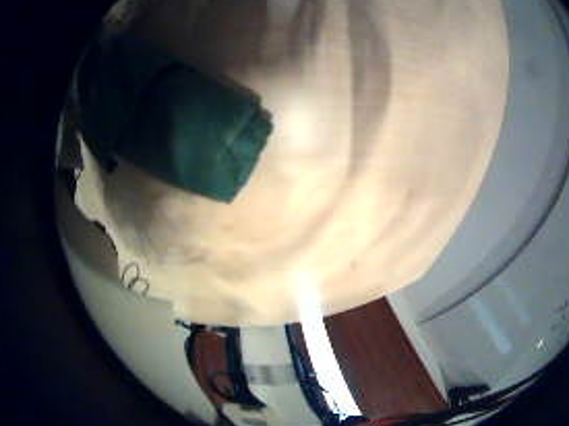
**Question:** Determine whether the spot at (462, 218) is located at a distance greater than 3 inches from the camera. Reply YES or NO.
**Answer:** YES.

**Question:** Which object has the greater depth, the spot at (404, 46) or the spot at (247, 278)?
**Answer:** The spot at (247, 278).

**Question:** Which is closer to where the photo was taken from, the spot at (352, 238) or the spot at (288, 137)?
**Answer:** The spot at (288, 137).

**Question:** how far between the spot at (288, 137) and the spot at (443, 73)
(in inches) No need to be exact. Don't use digits.
**Answer:** Three inches.

**Question:** What's the range from the camera to the spot at (443, 73) in inches? No need to be exact. Don't use digits.
**Answer:** One inch.

**Question:** In three-dimensional space, how far apart are the spot at (247, 278) and the spot at (462, 218) in inches? No need to be exact. Don't use digits.
**Answer:** Ten inches.

**Question:** In the actual world, the spot at (267, 170) is how far from the spot at (352, 238) in inches? No need to be exact. Don't use digits.
**Answer:** Three inches.

